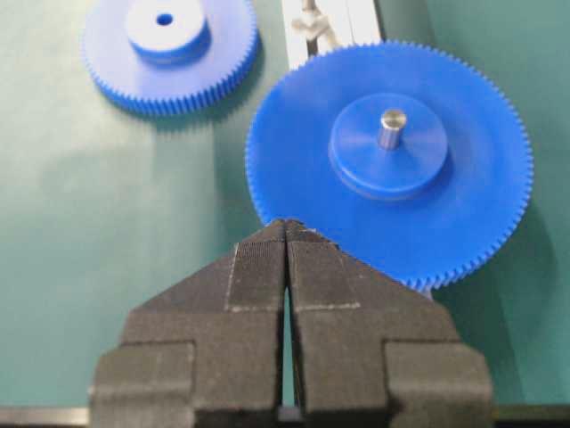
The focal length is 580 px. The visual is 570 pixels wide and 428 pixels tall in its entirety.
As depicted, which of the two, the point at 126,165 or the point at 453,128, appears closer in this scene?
the point at 453,128

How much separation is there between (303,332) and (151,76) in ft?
1.02

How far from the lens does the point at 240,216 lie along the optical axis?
0.34 meters

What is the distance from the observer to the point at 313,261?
4.64 inches

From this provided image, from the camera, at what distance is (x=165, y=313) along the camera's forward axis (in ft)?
0.30

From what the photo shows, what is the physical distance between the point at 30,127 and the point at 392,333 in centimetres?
34.8

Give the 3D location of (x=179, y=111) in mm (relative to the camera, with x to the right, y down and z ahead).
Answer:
(-66, -71, 371)

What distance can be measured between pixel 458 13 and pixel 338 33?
0.09 meters

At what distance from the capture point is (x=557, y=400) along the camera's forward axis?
29.3 cm

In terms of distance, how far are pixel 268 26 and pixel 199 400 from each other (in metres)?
0.36

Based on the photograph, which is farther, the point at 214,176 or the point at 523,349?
the point at 214,176

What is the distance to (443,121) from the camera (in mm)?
305

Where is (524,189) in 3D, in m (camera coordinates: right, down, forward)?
(0.120, -0.016, 0.286)

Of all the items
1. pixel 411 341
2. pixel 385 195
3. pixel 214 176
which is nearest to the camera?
pixel 411 341

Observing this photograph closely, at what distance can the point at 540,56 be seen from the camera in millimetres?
381

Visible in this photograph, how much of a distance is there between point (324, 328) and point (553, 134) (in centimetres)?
32.0

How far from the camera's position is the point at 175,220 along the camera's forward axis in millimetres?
342

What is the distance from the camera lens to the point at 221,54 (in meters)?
0.37

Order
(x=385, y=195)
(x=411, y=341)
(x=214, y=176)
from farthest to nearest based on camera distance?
(x=214, y=176) > (x=385, y=195) > (x=411, y=341)

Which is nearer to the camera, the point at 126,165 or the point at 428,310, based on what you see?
the point at 428,310

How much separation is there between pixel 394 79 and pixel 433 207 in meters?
0.08

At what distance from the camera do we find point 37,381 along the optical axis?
1.005 ft

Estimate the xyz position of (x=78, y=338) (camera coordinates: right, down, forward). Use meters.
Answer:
(-0.110, 0.063, 0.315)
